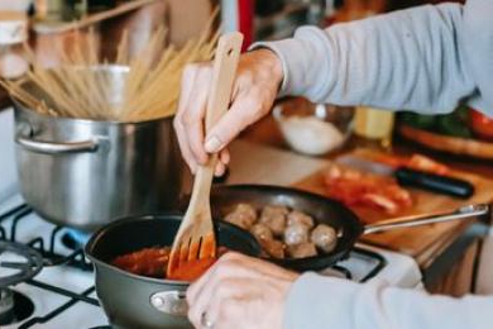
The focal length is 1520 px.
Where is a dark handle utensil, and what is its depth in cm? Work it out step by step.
Position in the image: (435, 182)
Endpoints: (395, 173), (473, 191)
Span in pixels = √((473 − 395)² + (191 − 173)²) = 80 px
Real span ≈ 12.0 cm
Distance from the camera = focal length × real span ÷ span in pixels = 1520 × 12.0 ÷ 80 = 228.0 cm
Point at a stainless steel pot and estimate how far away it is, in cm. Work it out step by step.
Position in the image: (96, 166)
Endpoints: (17, 161), (181, 170)
Span in pixels = √((181 − 17)² + (170 − 161)²) = 164 px
Real span ≈ 20.9 cm
Distance from the camera = focal length × real span ÷ span in pixels = 1520 × 20.9 ÷ 164 = 193.7 cm
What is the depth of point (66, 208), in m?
1.948
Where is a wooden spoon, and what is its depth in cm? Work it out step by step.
Position in the image: (200, 209)
Endpoints: (187, 280), (235, 32)
Span in pixels = √((235 − 187)² + (280 − 32)²) = 253 px
Real span ≈ 29.9 cm
Distance from the camera = focal length × real span ÷ span in pixels = 1520 × 29.9 ÷ 253 = 179.6 cm
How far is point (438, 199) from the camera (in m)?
2.260
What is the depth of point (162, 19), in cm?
234.1
